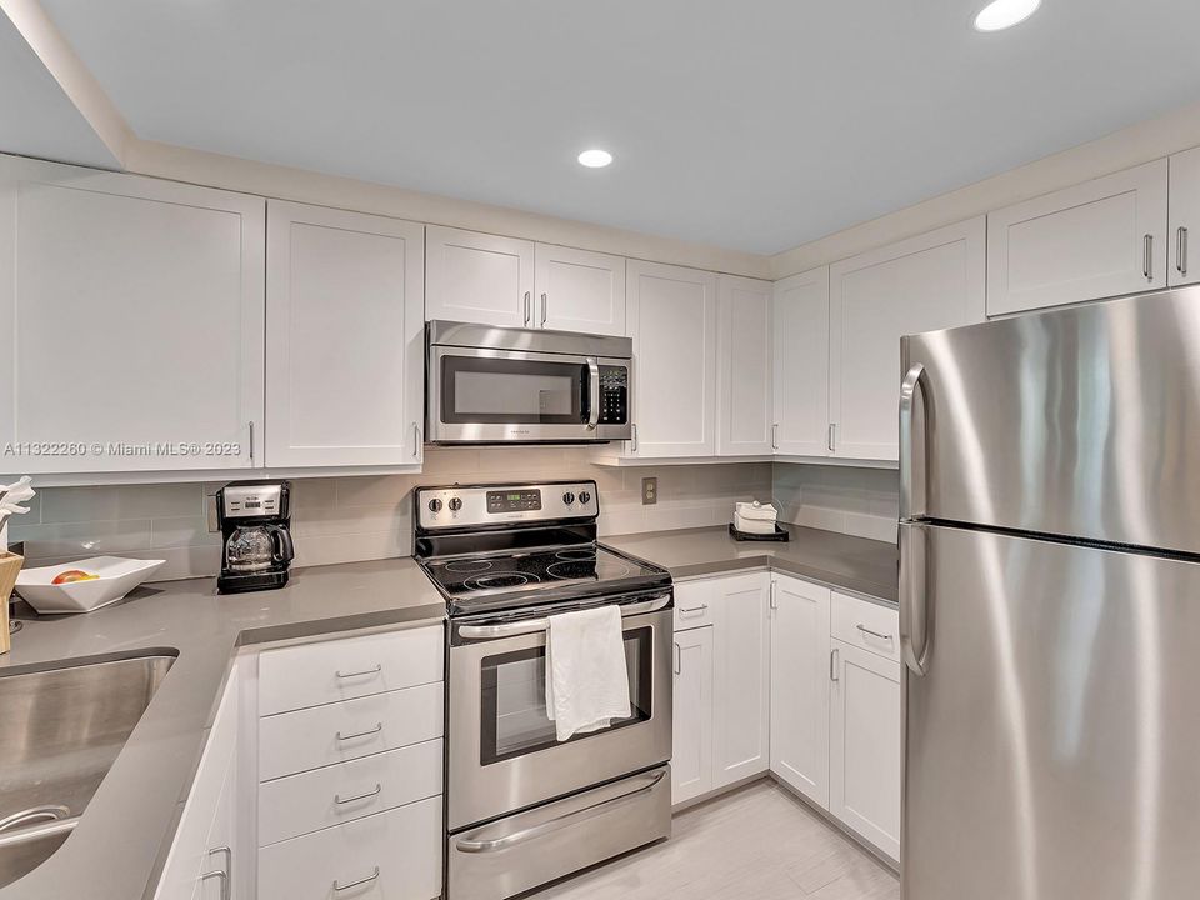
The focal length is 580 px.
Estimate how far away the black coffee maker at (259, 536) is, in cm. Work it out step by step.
Edges: (255, 480), (254, 591)
Real size: about 34.2 cm
Size in the image = sqrt((255 - 254)^2 + (591 - 480)^2) = 111 px
Distance = focal length * real size / size in the image = 580 * 34.2 / 111 = 178.7 cm
